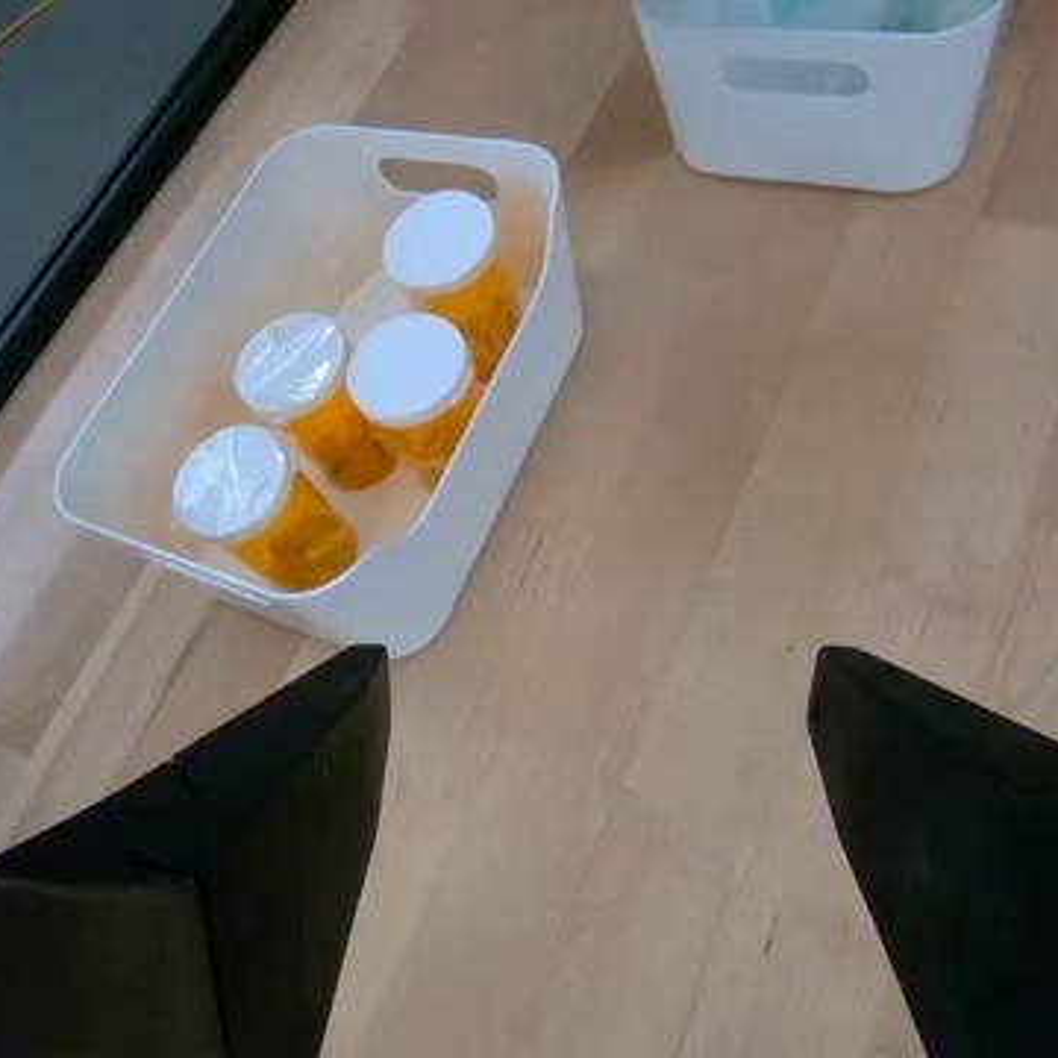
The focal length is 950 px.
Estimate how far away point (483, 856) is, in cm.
33.1
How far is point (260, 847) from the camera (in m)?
0.070
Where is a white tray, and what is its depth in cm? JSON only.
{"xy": [286, 260], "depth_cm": 42.9}
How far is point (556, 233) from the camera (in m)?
0.359
